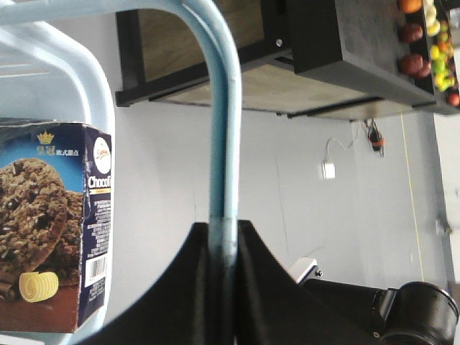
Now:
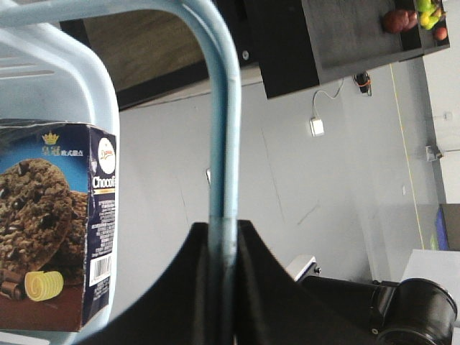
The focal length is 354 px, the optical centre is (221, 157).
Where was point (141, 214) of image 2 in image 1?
[158, 203]
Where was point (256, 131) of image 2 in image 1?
[271, 158]
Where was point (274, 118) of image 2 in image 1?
[289, 150]
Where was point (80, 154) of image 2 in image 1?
moved
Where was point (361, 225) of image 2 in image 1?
[365, 279]
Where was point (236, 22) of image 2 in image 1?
[274, 17]
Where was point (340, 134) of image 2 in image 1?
[350, 183]
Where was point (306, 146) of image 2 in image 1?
[317, 185]
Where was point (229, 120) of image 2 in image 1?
moved
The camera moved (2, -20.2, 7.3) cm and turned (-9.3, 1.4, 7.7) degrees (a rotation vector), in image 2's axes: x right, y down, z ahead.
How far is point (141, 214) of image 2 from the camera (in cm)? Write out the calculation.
Match in image 1: (158, 203)
Lens distortion: small
Without the rotation = (158, 203) rotated by (9.3, -1.4, -7.7) degrees = (153, 154)
Parallax in y = 154 - 214 = -60 px
Pixels from centre = 154 - 157 = -3 px
Depth = (focal length * move down - pixels from centre * move ahead) / parallax = (354 * (-20.2) - (-3) * 7.3) / (-60) = (-7150.8 - (-21.9)) / (-60) = -7128.9 / (-60) = 118.8 cm
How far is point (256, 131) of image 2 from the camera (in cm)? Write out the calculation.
Match in image 1: (271, 158)
Lens distortion: small
Without the rotation = (271, 158) rotated by (9.3, -1.4, -7.7) degrees = (259, 94)
Parallax in y = 94 - 131 = -37 px
Pixels from centre = 94 - 157 = -63 px
Depth = (focal length * move down - pixels from centre * move ahead) / parallax = (354 * (-20.2) - (-63) * 7.3) / (-37) = (-7150.8 - (-459.9)) / (-37) = -6690.9 / (-37) = 180.8 cm
